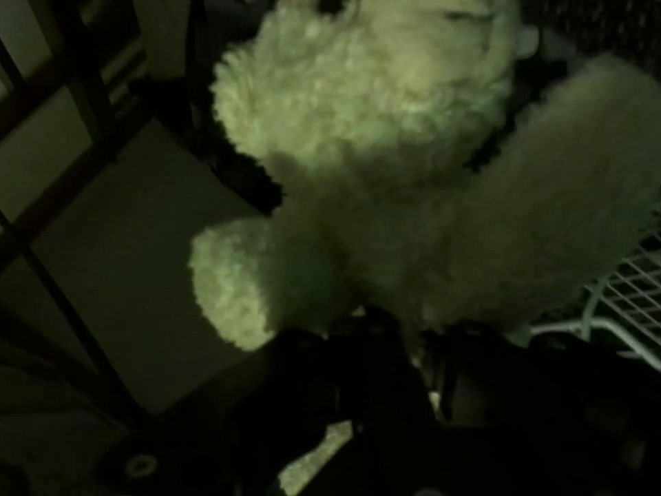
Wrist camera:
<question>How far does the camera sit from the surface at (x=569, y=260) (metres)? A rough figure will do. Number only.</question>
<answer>0.13</answer>
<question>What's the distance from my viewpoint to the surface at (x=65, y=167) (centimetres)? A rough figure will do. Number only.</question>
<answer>141</answer>
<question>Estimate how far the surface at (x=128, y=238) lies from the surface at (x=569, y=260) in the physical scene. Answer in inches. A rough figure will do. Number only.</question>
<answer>59</answer>
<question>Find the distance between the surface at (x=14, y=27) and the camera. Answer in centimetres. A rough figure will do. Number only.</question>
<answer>104</answer>
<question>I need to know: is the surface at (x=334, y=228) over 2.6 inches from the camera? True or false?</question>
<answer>True.</answer>
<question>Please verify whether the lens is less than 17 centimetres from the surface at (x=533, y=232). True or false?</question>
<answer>True.</answer>
